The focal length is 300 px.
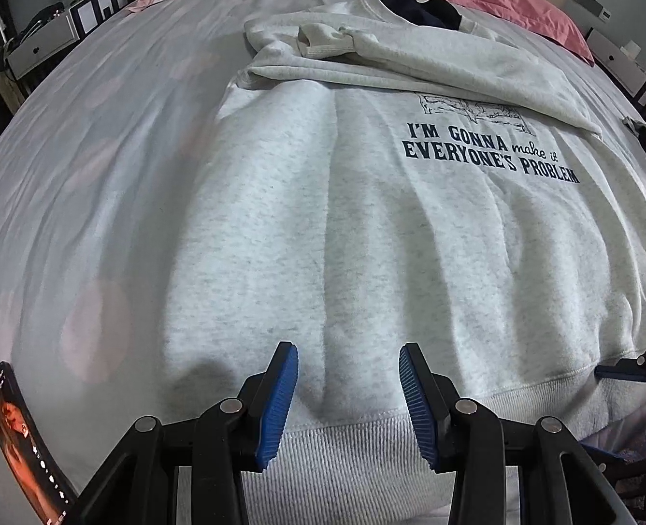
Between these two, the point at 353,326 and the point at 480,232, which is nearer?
the point at 353,326

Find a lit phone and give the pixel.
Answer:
(24,443)

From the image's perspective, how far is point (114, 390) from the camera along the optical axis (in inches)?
5.35

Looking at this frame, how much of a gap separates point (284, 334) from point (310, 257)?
4.7 centimetres

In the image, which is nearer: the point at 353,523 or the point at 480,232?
the point at 353,523

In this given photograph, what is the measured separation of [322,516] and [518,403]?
129 millimetres

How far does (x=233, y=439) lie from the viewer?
69 millimetres

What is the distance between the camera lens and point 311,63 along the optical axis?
0.787 feet

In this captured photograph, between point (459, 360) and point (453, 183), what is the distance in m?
0.131

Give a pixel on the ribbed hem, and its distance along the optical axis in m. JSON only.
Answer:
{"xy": [338, 448], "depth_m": 0.128}

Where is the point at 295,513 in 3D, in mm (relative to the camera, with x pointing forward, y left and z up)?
(108, 17, -123)

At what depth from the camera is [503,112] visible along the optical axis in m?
0.258

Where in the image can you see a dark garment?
(420, 5)

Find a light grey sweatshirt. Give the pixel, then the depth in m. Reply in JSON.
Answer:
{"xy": [372, 234], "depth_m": 0.180}

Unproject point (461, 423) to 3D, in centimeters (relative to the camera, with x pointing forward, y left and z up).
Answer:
(6.8, -3.8, -4.5)

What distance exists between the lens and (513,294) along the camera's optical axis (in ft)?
0.545

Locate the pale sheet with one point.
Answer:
(81, 162)

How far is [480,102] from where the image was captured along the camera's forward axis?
0.266 metres

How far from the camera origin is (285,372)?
10.2cm

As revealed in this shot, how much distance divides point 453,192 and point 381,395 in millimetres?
151

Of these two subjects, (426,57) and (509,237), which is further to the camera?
(426,57)

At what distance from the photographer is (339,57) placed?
0.256 metres
